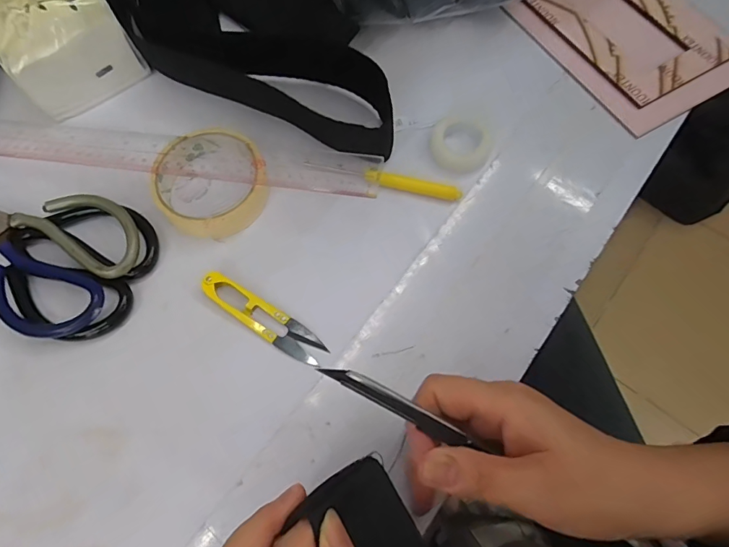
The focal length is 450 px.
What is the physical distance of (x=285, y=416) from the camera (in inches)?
11.94

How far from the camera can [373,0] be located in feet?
1.156

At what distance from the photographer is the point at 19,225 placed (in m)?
0.326

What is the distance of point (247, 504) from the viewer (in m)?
0.286

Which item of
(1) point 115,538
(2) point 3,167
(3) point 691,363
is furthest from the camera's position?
(3) point 691,363

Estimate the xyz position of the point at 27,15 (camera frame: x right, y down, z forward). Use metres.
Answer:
(-0.259, -0.198, 0.315)

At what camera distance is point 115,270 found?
318mm

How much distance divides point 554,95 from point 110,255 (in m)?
0.396

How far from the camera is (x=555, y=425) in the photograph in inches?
9.15

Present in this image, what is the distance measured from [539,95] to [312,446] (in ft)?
1.136

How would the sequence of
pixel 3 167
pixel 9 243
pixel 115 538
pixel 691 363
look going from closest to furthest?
pixel 115 538 < pixel 9 243 < pixel 3 167 < pixel 691 363

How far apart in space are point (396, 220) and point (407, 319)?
0.077 meters

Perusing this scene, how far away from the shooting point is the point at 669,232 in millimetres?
1364

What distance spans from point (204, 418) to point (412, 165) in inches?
9.94

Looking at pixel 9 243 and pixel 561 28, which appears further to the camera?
pixel 561 28

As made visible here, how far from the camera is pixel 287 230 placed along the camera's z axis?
1.121 ft

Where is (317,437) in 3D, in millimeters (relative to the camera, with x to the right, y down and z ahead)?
(-32, 107, 300)

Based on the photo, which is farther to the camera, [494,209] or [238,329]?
[494,209]

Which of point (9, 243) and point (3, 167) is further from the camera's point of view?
point (3, 167)

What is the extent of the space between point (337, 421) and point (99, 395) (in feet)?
0.534

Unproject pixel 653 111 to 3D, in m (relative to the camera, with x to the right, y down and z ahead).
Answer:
(0.245, -0.139, 0.390)

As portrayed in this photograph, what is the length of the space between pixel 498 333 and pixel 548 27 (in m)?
0.299

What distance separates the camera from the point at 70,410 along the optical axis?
0.297m
